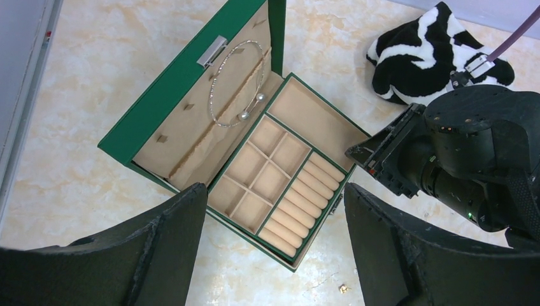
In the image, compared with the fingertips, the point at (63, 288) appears lower.
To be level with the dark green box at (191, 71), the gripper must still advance 11.5 cm.
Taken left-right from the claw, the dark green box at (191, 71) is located 6.9 cm to the left.
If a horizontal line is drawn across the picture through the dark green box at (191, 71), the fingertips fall below it.
